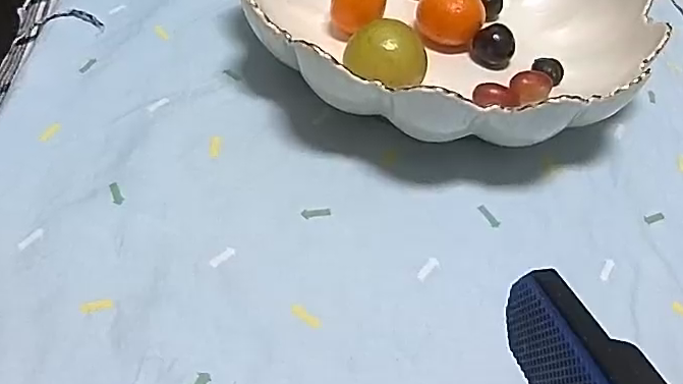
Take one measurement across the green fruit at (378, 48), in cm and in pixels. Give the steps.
Actual size ≈ 4.5 cm
Edge pixels: (350, 39), (426, 64)
Apparent size = √((426 − 350)² + (64 − 39)²) = 80 px
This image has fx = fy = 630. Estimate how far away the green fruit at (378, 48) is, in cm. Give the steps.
Depth = focal length × actual size / apparent size = 630 × 4.5 / 80 = 35.4 cm
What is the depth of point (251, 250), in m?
0.289
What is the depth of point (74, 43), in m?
0.412
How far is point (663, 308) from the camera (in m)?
0.248
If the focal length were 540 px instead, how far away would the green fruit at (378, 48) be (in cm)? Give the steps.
Depth = focal length × actual size / apparent size = 540 × 4.5 / 80 = 30.4 cm
